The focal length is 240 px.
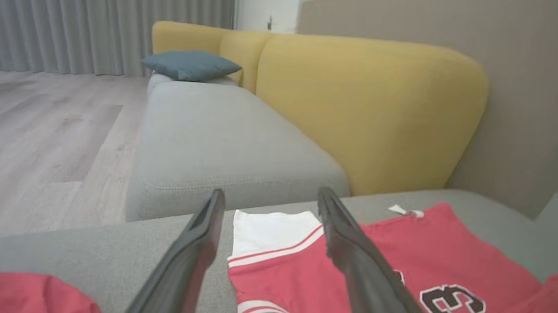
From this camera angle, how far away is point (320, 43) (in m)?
0.965

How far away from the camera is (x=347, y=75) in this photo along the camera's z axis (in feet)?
2.523

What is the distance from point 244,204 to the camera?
54.8cm

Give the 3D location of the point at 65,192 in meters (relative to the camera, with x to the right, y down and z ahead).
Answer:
(-0.845, 0.141, 0.898)

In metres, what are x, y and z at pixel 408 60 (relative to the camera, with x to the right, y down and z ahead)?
(0.313, -0.233, 0.609)

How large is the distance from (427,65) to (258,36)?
4.122 feet

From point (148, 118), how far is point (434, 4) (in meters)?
1.044

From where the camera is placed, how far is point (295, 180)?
606 millimetres

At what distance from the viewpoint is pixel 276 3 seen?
79.50 inches

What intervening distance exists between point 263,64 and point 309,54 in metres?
0.508

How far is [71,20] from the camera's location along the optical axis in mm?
2622

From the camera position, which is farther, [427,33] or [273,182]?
[427,33]

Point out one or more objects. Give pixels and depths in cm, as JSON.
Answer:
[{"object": "yellow backrest", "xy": [364, 109], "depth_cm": 69.7}, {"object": "jersey", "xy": [294, 273], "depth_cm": 28.1}]

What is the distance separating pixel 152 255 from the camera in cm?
28.7

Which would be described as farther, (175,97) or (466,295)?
(175,97)

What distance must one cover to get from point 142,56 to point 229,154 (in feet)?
10.392

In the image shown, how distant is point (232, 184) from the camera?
1.782 ft

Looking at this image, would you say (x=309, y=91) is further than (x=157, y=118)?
Yes
